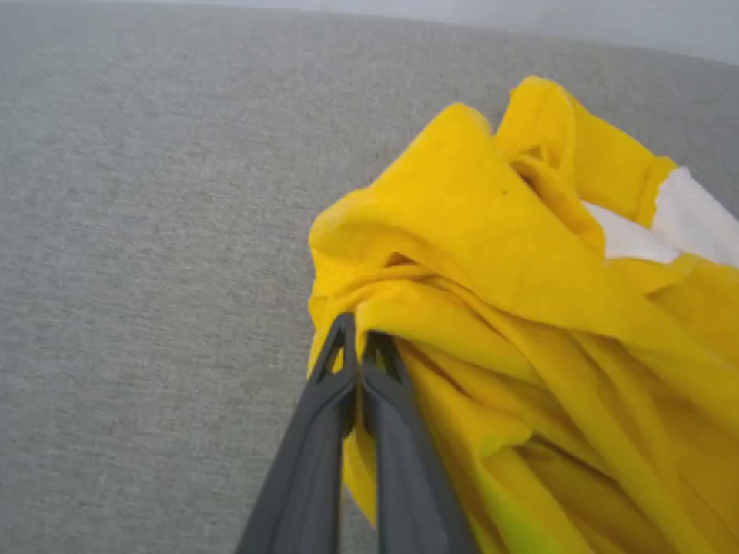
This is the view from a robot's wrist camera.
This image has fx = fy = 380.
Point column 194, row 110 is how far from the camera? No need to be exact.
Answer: 21 cm
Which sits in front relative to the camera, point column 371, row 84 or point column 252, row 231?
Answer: point column 252, row 231
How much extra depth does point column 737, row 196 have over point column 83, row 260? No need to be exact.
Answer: 5 cm
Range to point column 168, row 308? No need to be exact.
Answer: 16 cm
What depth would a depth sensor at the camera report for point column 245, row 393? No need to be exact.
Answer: 14 cm
